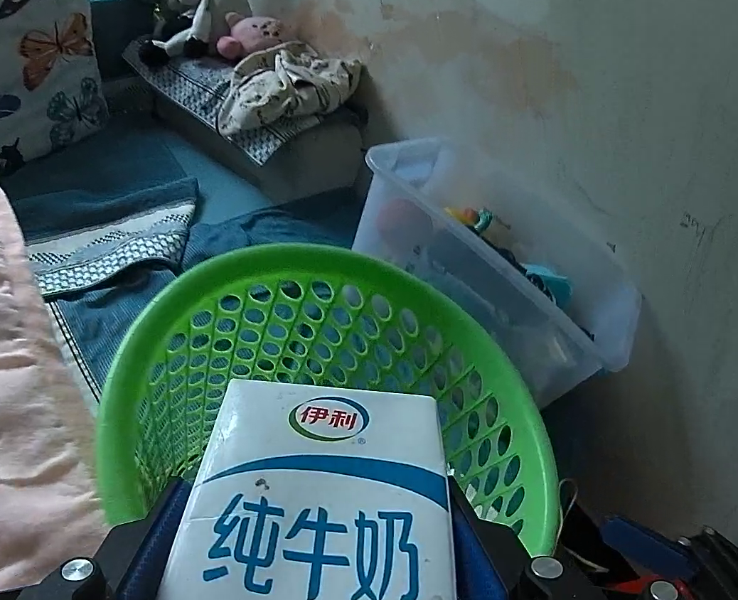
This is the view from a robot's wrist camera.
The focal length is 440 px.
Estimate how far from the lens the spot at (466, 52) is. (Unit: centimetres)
Roughly 73 cm

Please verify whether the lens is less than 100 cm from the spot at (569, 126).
Yes

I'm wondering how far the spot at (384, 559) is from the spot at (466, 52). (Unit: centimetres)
Roughly 86 cm

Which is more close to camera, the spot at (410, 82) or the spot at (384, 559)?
The spot at (384, 559)

